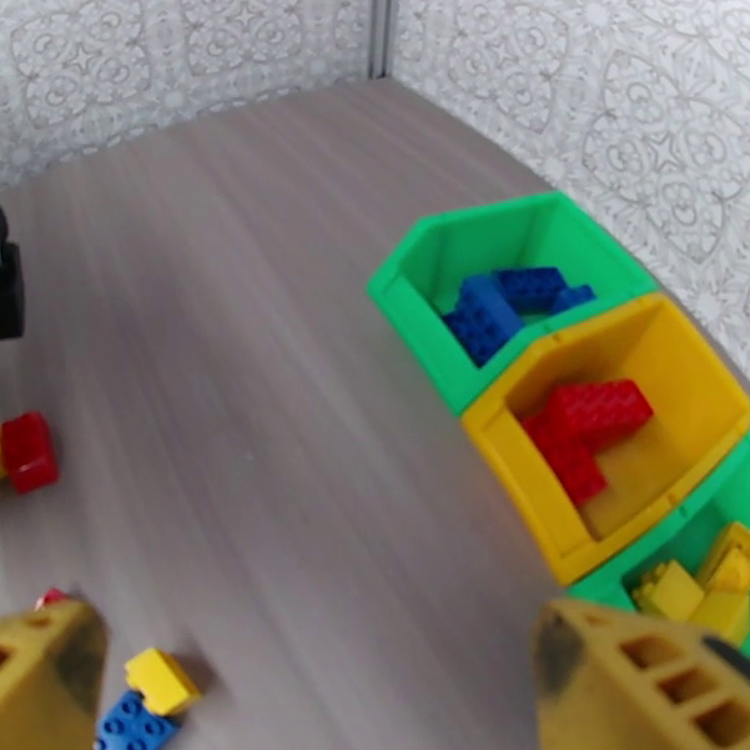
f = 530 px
Question: With y growing downward, would a filter keeping objects whose y is smaller than the y of the yellow brick seen at (156, 674) keep the blue brick seen at (530, 290)?
Answer: yes

Question: Suppose the yellow brick seen at (156, 674) stays put and the small yellow lego seen at (665, 593) is blown toward it. Would the small yellow lego seen at (665, 593) drift to the right in the photo?
Answer: no

Question: Were both items moved onto the same ray from the camera without changing their distances, which would be the occluded one, the yellow brick seen at (156, 674) or the blue brick seen at (530, 290)?
Answer: the blue brick

Question: Which side of the small yellow lego seen at (665, 593) is its near side to the gripper, left or right, as the camera sees it?
Answer: left

Question: Sweeping across the image from its left edge, which of the yellow brick seen at (156, 674) or the blue brick seen at (530, 290) would the gripper draw level with first?
Answer: the yellow brick

Question: Is a leftward sweep from the image centre the one that risks meeting the blue brick seen at (530, 290)?
Answer: no

